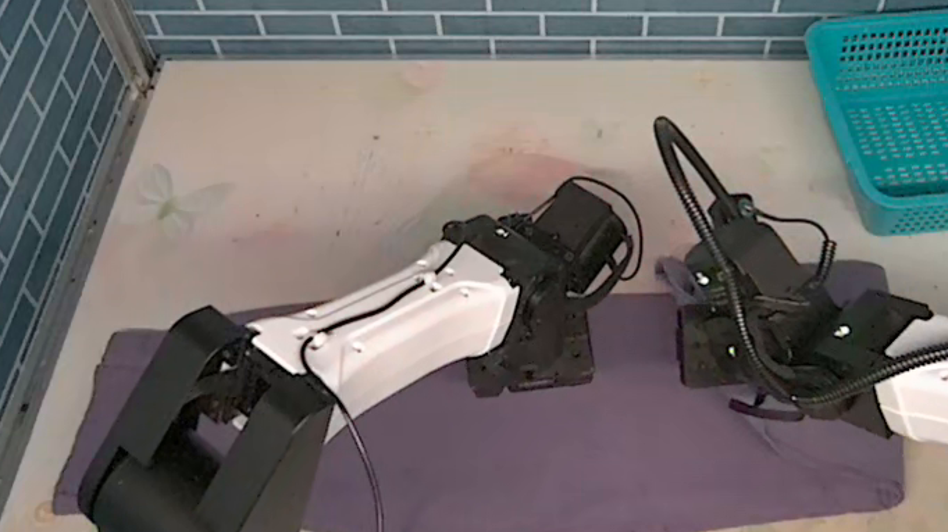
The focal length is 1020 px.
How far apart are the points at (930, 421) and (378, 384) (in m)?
0.31
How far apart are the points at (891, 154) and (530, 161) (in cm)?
40.6
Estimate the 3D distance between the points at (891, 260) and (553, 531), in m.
0.43
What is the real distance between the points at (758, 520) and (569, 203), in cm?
34.3
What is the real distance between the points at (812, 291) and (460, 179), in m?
0.53
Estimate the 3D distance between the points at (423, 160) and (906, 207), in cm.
51.8
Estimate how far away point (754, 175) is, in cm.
114.4
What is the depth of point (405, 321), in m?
0.57
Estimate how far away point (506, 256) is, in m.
0.66
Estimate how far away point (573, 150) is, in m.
1.15
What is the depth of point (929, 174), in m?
1.13
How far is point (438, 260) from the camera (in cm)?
63.3
